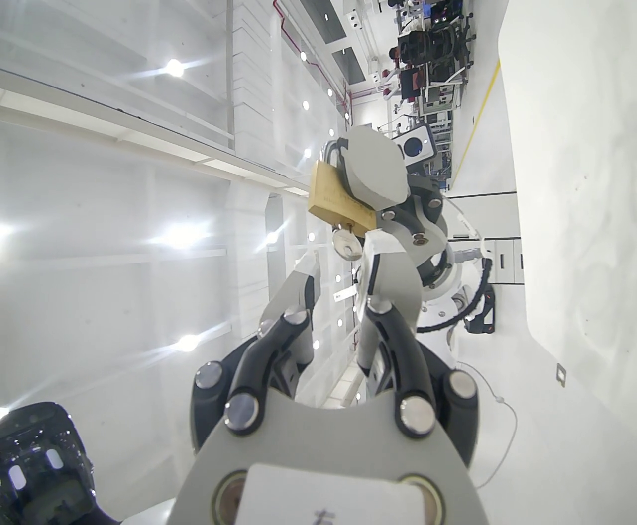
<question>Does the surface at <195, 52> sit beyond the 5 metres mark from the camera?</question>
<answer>no</answer>
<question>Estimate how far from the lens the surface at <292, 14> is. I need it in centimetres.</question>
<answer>448.1 centimetres</answer>
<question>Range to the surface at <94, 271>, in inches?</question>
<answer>86.1 inches</answer>
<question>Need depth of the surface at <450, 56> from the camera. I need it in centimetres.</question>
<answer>347.3 centimetres</answer>
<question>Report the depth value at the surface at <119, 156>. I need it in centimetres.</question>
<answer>245.8 centimetres</answer>
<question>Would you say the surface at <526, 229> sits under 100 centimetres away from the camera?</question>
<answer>yes</answer>
